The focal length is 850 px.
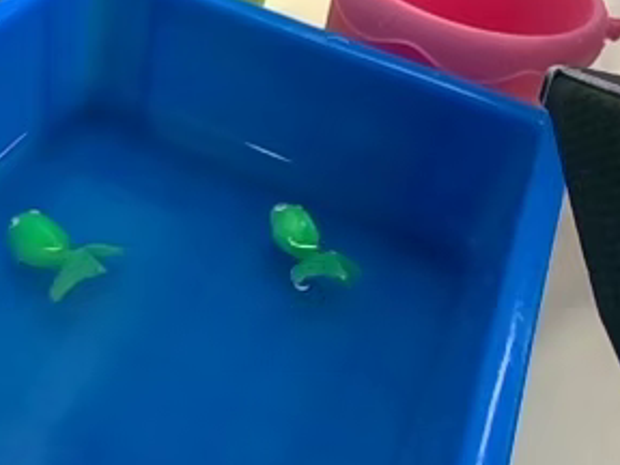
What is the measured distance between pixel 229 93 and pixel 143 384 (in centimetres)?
11.8

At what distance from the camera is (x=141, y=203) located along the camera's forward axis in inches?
12.24

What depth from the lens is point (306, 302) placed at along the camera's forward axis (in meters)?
0.296

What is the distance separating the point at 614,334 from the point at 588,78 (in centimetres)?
2.7

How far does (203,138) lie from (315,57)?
0.193 feet

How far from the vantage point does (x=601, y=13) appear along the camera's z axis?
1.175ft

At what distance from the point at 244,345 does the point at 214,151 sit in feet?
0.293

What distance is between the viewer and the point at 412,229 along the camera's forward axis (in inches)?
12.81

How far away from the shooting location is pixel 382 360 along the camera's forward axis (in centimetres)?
28.6

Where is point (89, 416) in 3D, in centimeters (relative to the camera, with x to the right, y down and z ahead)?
(-6.4, 5.3, 24.8)

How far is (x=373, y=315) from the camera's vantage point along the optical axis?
11.77 inches

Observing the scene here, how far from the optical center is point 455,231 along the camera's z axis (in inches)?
12.58

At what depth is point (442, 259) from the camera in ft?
1.064

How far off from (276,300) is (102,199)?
0.246 ft

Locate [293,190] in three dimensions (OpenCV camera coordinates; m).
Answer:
(-0.007, -0.016, 0.331)

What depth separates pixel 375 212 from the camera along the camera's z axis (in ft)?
1.071

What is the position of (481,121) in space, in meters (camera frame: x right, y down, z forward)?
(0.058, -0.039, 0.297)
